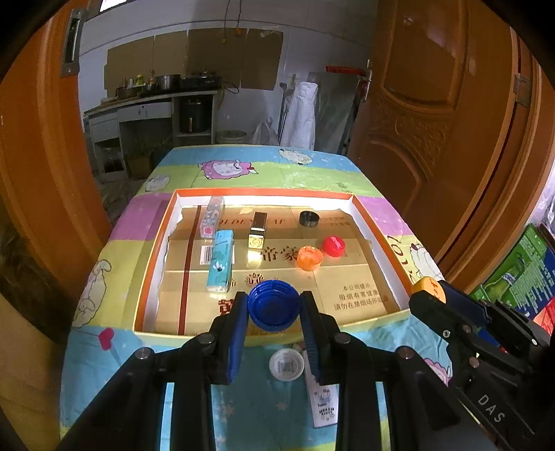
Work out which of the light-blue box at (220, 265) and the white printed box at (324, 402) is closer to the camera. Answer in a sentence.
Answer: Between the light-blue box at (220, 265) and the white printed box at (324, 402), the one more in the foreground is the white printed box.
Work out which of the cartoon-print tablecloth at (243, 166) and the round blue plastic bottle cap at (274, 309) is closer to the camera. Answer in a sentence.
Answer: Between the cartoon-print tablecloth at (243, 166) and the round blue plastic bottle cap at (274, 309), the one more in the foreground is the round blue plastic bottle cap.
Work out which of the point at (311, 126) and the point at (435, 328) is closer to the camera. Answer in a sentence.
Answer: Between the point at (311, 126) and the point at (435, 328), the one more in the foreground is the point at (435, 328).
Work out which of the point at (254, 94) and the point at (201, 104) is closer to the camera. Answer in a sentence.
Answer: Between the point at (254, 94) and the point at (201, 104), the one more in the foreground is the point at (201, 104).
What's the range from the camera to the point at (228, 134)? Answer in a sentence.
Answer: Looking through the camera, the point at (228, 134) is about 1.77 m away.
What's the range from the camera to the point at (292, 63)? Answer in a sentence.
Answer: The distance from the camera to the point at (292, 63) comes out to 1.52 m.
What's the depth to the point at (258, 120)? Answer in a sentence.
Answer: The camera depth at the point at (258, 120) is 1.89 m.
